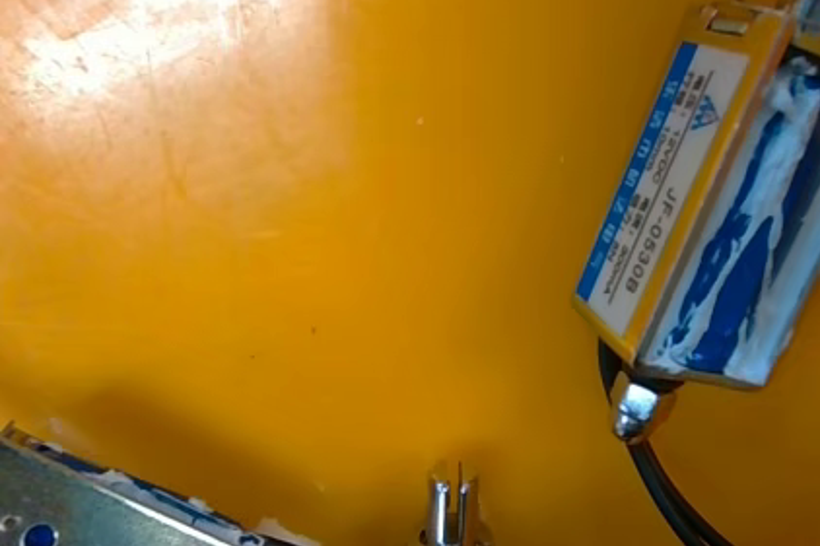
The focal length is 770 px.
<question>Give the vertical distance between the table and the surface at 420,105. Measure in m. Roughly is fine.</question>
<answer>0.00 m</answer>
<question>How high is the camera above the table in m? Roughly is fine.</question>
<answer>0.08 m</answer>
